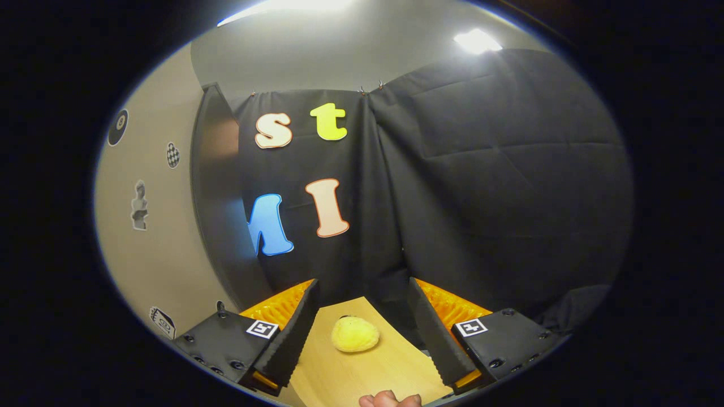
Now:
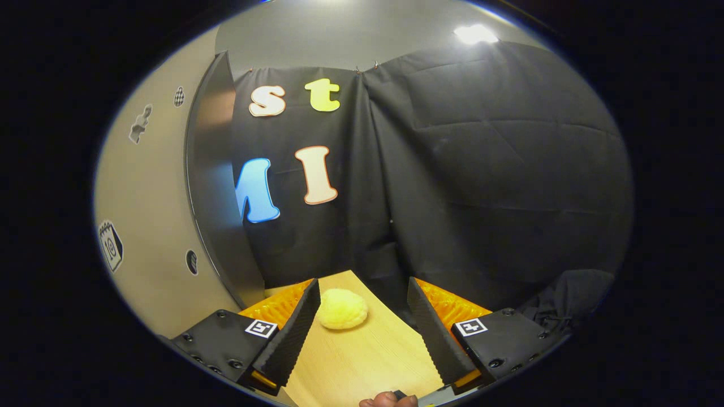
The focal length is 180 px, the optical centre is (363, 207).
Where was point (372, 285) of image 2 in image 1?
[386, 309]
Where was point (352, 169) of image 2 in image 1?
[363, 199]
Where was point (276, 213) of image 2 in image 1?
[290, 247]
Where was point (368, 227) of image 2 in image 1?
[381, 256]
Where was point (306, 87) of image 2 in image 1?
[312, 113]
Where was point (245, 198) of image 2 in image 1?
[259, 232]
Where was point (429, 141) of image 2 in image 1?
[439, 170]
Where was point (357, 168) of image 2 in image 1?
[368, 198]
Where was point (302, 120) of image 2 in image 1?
[310, 150]
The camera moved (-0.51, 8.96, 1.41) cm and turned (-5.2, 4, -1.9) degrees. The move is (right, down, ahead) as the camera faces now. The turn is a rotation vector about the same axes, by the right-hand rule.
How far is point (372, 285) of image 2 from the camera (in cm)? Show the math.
Same point in image 1: (386, 309)
Lens distortion: too large to triangulate
Estimated depth ~ 96.5 cm
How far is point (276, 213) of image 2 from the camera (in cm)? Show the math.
Same point in image 1: (290, 247)
Lens distortion: too large to triangulate
Estimated depth ~ 71.2 cm
